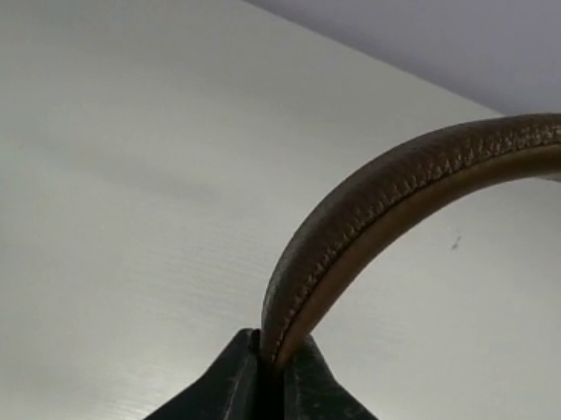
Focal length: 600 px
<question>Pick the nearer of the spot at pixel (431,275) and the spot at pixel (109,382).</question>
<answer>spot at pixel (109,382)</answer>
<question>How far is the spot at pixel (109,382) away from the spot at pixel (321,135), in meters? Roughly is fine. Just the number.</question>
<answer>0.27</answer>
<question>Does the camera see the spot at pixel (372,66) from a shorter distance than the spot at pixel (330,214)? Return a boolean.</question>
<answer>false</answer>
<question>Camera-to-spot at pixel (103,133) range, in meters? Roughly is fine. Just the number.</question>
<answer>0.43</answer>
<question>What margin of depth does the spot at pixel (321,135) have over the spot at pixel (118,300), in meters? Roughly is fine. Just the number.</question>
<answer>0.15</answer>
